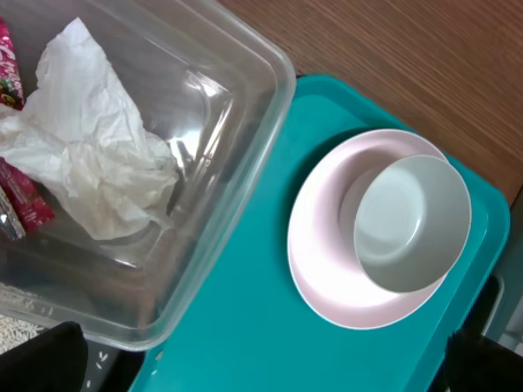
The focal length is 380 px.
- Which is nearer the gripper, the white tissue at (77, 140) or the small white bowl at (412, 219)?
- The white tissue.
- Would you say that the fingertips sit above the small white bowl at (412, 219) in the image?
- No.
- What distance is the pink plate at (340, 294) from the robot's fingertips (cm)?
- 27.6 cm.
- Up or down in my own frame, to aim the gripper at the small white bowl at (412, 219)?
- Down.
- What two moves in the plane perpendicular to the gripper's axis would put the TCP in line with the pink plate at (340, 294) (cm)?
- Right by 6.9 cm, down by 15.7 cm.
